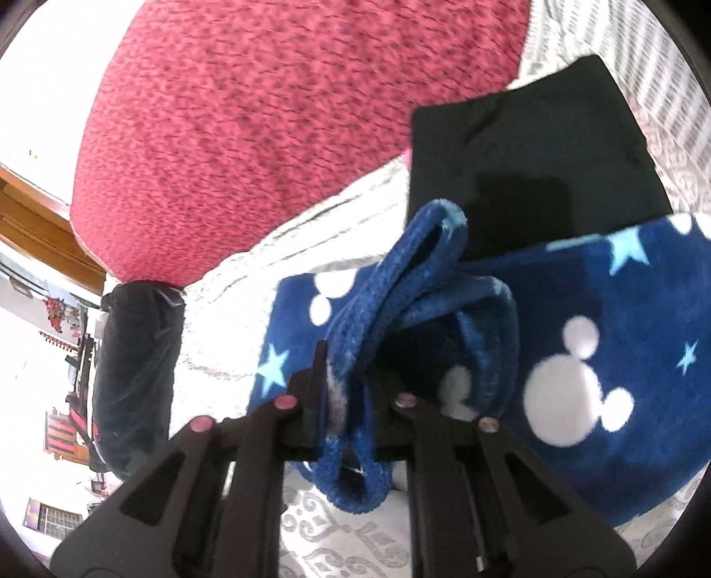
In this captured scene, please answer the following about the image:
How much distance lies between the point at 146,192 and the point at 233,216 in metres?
0.200

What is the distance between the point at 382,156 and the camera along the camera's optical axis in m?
0.348

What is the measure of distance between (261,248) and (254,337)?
0.526ft

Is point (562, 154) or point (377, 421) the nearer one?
point (377, 421)

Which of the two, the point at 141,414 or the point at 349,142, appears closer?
the point at 349,142

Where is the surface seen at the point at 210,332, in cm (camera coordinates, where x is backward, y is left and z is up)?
(-54.9, 30.1, -10.9)

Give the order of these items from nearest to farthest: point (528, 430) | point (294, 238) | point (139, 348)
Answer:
1. point (528, 430)
2. point (294, 238)
3. point (139, 348)

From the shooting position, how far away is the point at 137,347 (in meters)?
0.561

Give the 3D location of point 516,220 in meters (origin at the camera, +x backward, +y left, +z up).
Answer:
(-0.197, -0.146, 0.054)

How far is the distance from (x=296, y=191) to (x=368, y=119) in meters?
0.161

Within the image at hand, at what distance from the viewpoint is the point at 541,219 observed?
18.3 cm

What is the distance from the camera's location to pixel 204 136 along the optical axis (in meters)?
0.320

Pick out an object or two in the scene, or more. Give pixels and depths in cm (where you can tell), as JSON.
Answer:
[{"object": "pants", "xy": [401, 311]}, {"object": "folded black garment", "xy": [524, 169], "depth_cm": 19.8}]

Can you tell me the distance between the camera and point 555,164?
0.577 ft

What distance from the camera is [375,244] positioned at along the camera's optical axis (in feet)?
1.082

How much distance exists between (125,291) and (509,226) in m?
0.915

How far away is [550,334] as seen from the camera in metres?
0.153

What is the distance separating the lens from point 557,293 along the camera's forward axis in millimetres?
155
